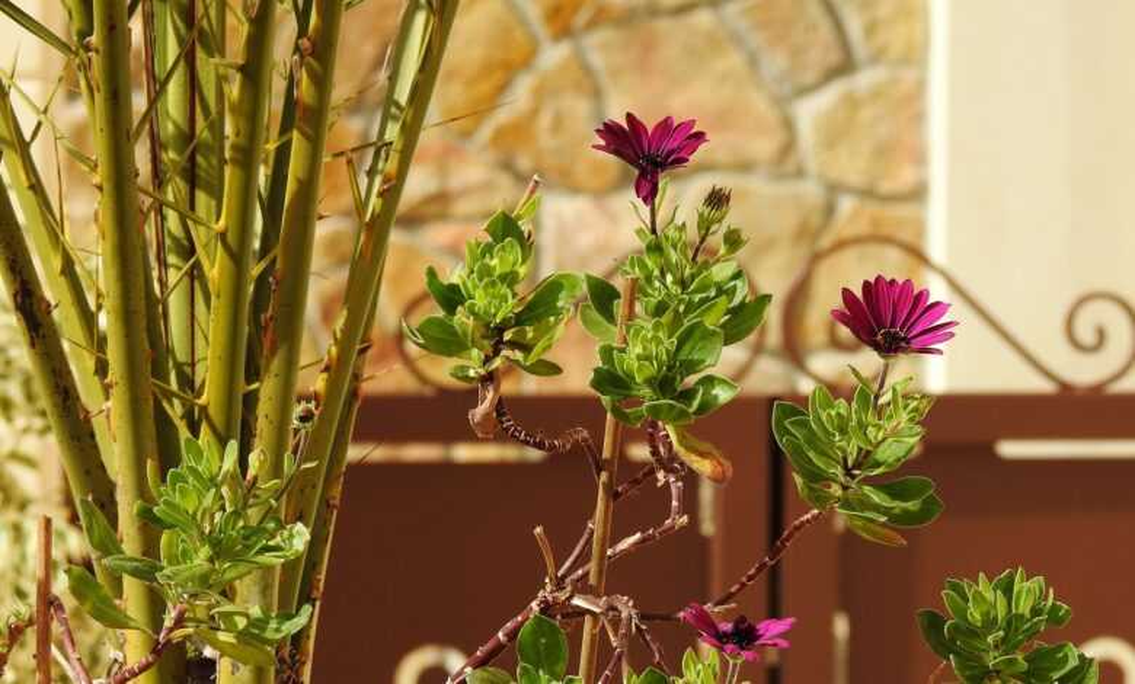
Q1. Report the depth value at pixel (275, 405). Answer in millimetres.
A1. 1141 millimetres

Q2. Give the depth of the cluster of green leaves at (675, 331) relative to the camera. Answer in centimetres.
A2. 102.7 centimetres

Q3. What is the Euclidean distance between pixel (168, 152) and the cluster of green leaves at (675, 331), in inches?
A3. 14.1 inches

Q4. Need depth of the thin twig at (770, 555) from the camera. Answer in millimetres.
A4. 1045 millimetres

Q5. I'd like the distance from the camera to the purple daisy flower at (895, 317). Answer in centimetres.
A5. 104.2 centimetres

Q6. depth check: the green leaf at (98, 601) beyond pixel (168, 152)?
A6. no

